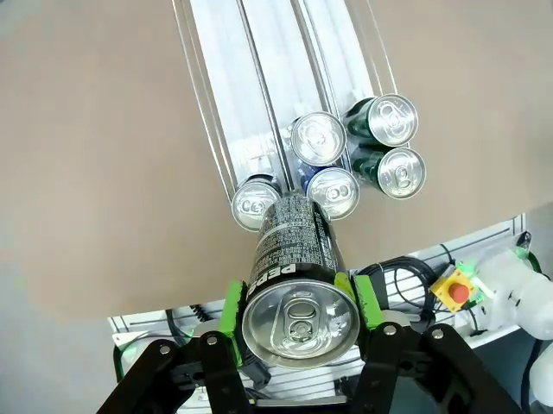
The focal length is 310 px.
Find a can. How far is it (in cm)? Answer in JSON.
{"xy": [317, 133], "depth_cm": 28.5}
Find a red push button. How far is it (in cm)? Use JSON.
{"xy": [460, 292], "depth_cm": 52.5}
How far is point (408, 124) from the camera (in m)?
0.280
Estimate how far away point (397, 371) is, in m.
0.082
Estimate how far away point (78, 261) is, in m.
0.474
